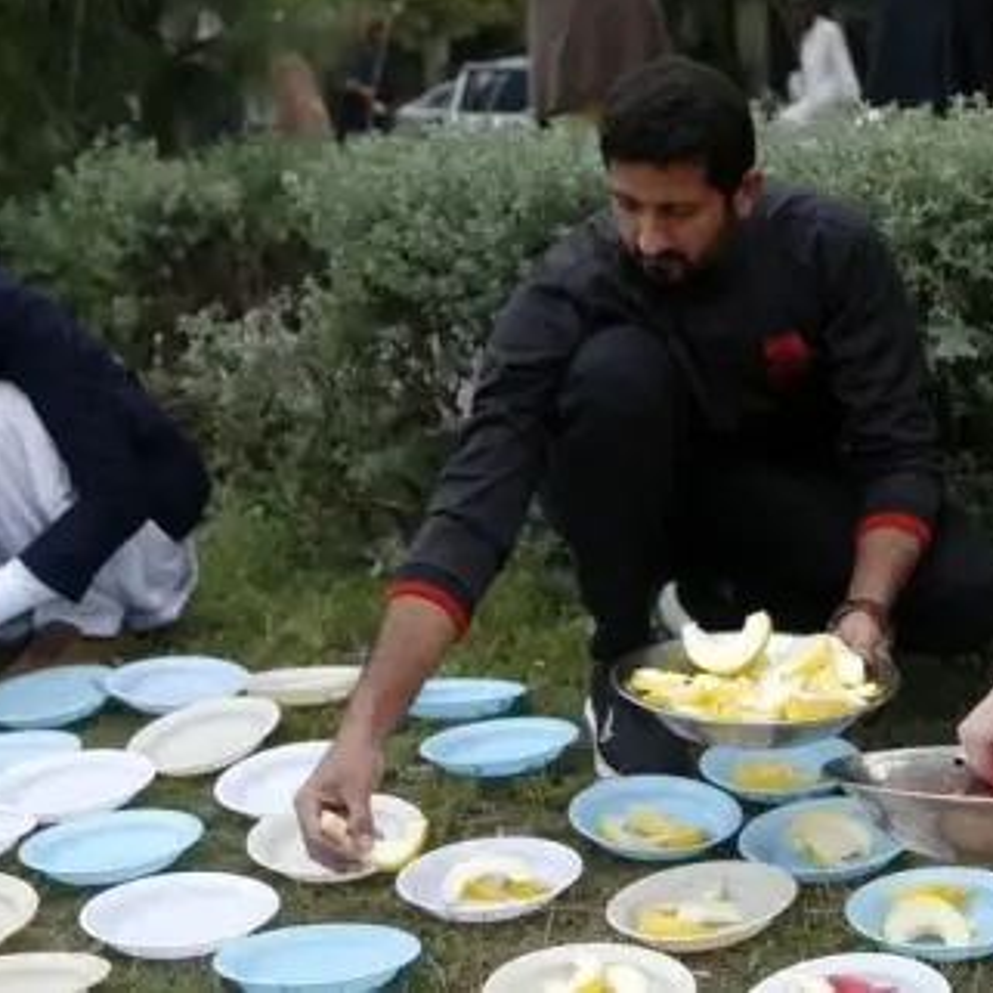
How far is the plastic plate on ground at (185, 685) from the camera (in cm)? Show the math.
Edges: (111, 698), (239, 665)
Physical size ≈ 24.0 cm
Apparent size = √((239 − 111)² + (698 − 665)²) = 132 px
Focal length ≈ 2050 px
Distance = focal length × physical size / apparent size = 2050 × 24.0 / 132 = 372.7 cm
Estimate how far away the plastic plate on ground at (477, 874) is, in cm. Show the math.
Edges: (395, 889), (584, 870)
Physical size ≈ 26.5 cm
Apparent size = √((584 − 395)² + (889 − 870)²) = 190 px
Distance = focal length × physical size / apparent size = 2050 × 26.5 / 190 = 285.9 cm
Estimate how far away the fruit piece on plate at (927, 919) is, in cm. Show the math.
Edges: (882, 924), (972, 928)
Physical size ≈ 11.6 cm
Apparent size = √((972 − 882)² + (928 − 924)²) = 90 px
Distance = focal length × physical size / apparent size = 2050 × 11.6 / 90 = 264.2 cm
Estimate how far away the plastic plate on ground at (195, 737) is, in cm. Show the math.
Edges: (145, 758), (279, 708)
Physical size ≈ 24.2 cm
Apparent size = √((279 − 145)² + (758 − 708)²) = 143 px
Distance = focal length × physical size / apparent size = 2050 × 24.2 / 143 = 346.9 cm
